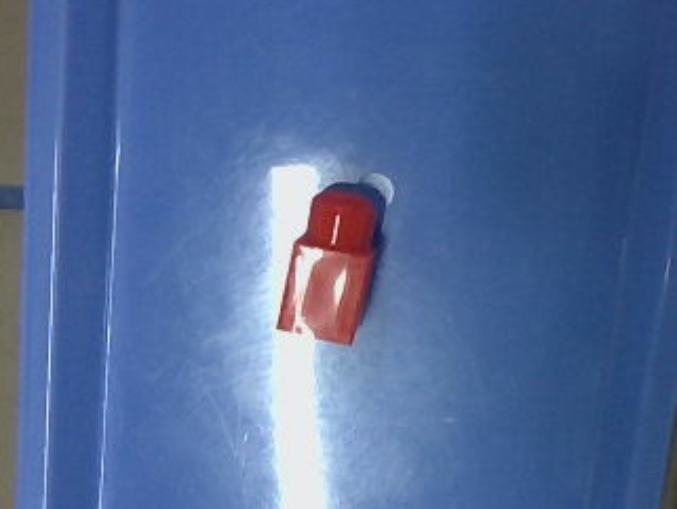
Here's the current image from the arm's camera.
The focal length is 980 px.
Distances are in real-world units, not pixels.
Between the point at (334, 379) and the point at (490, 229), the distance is 0.093 m.
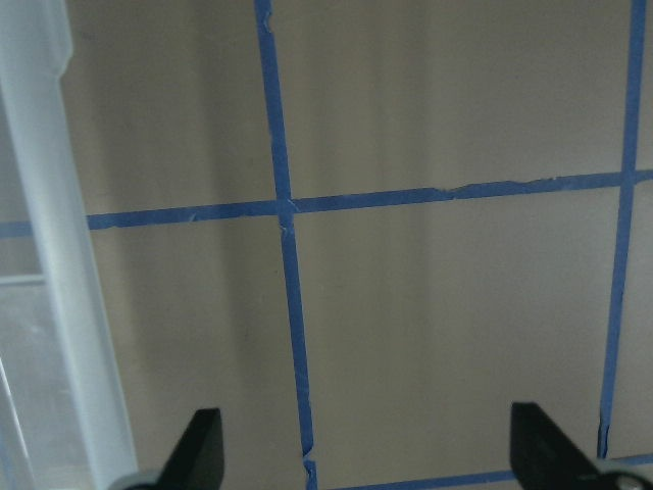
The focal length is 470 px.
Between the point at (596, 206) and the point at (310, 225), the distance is 0.204 m.
